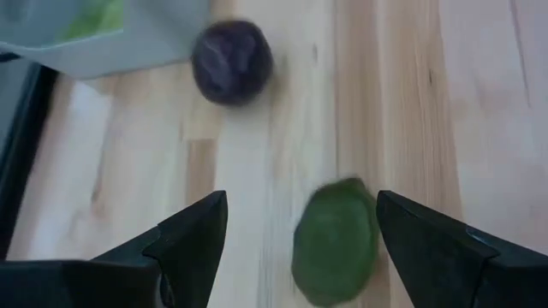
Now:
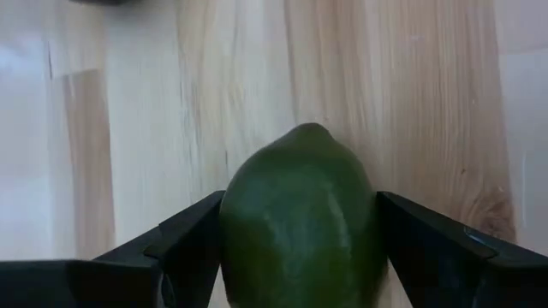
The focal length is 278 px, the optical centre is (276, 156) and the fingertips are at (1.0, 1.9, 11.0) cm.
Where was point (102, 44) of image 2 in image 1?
[219, 126]
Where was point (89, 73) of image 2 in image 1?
[207, 140]
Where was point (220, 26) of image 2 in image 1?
[296, 124]
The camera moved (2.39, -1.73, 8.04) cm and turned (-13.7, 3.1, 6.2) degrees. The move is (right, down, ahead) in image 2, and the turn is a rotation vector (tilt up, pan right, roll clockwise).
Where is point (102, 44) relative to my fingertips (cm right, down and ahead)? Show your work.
Same point in image 1: (219, 126)
Lens distortion: small
Corrected for the turn = (219, 126) rotated by (13.7, -3.1, -6.2) degrees = (193, 63)
Parallax in x = 193 - 102 = 91 px
Pixels from centre = 193 - 276 = -83 px
Depth = (focal length · move right - pixels from centre · move ahead) / parallax = (278 · 2.39 - (-83) · 8.04) / 91 = (664.42 - (-667.32)) / 91 = 1331.74 / 91 = 14.6 cm
Right of the camera ≈ -9.3 cm
Down from the camera ≈ -6.0 cm
Offset = (right, down, depth) - fingertips = (-9.3, -6.0, 14.6) - (1.0, 1.9, 11.0) = (-10.3, -7.9, 3.6) cm
Would the fingertips close on that exact spot? no
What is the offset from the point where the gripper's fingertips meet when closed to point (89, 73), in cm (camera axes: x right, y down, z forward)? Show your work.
Same point in image 1: (207, 140)
Lens distortion: small
Corrected for the turn = (207, 140) rotated by (13.7, -3.1, -6.2) degrees = (182, 79)
Parallax in x = 182 - 89 = 93 px
Pixels from centre = 182 - 276 = -94 px
Depth = (focal length · move right - pixels from centre · move ahead) / parallax = (278 · 2.39 - (-94) · 8.04) / 93 = (664.42 - (-755.76)) / 93 = 1420.18 / 93 = 15.3 cm
Right of the camera ≈ -10.4 cm
Down from the camera ≈ -4.7 cm
Offset = (right, down, depth) - fingertips = (-10.4, -4.7, 15.3) - (1.0, 1.9, 11.0) = (-11.4, -6.6, 4.3) cm
Would the fingertips close on that exact spot? no
